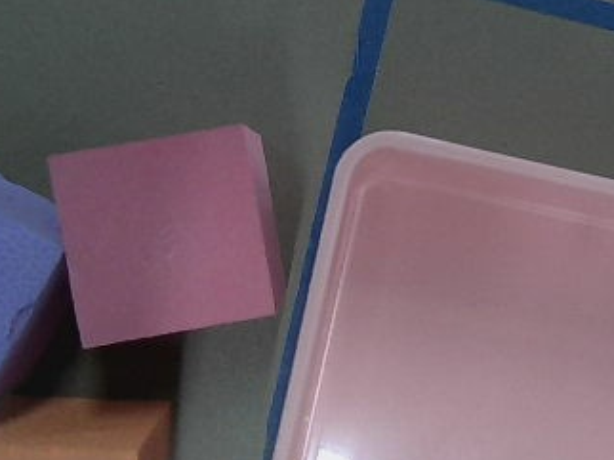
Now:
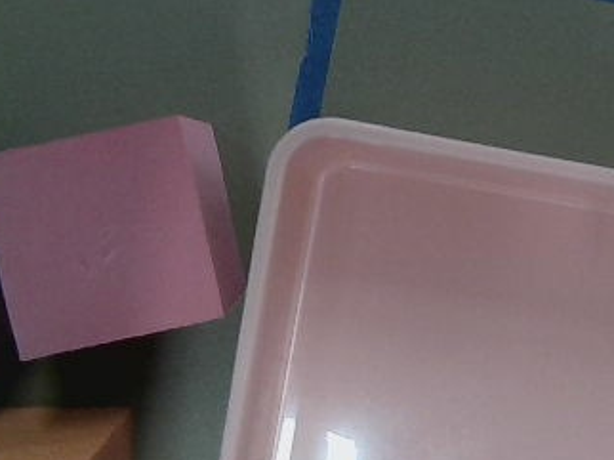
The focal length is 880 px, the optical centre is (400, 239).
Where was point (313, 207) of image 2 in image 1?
[353, 217]
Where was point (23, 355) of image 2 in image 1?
[85, 344]
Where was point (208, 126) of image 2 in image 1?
[259, 138]
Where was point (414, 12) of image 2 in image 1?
[454, 38]
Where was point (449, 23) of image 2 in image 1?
[486, 50]
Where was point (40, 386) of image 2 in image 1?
[86, 377]
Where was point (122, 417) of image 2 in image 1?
[165, 409]
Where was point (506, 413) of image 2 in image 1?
[526, 419]
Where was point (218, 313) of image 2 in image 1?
[270, 312]
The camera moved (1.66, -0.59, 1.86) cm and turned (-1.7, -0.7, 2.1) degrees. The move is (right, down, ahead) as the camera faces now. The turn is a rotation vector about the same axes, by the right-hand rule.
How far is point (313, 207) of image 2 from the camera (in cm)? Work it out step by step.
Same point in image 1: (353, 217)
Lens distortion: small
With the camera's turn undone = (353, 217) rotated by (1.7, 0.7, -2.1) degrees = (362, 192)
Parallax in x = 362 - 313 = 49 px
Pixels from centre = 362 - 400 = -38 px
Depth = (focal length * move right - pixels from centre * move ahead) / parallax = (880 * 1.66 - (-38) * 1.86) / 49 = (1460.8 - (-70.68)) / 49 = 1531.48 / 49 = 31.3 cm
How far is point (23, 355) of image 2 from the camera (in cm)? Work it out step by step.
Same point in image 1: (85, 344)
Lens distortion: small
With the camera's turn undone = (85, 344) rotated by (1.7, 0.7, -2.1) degrees = (102, 328)
Parallax in x = 102 - 23 = 79 px
Pixels from centre = 102 - 400 = -298 px
Depth = (focal length * move right - pixels from centre * move ahead) / parallax = (880 * 1.66 - (-298) * 1.86) / 79 = (1460.8 - (-554.28)) / 79 = 2015.08 / 79 = 25.5 cm
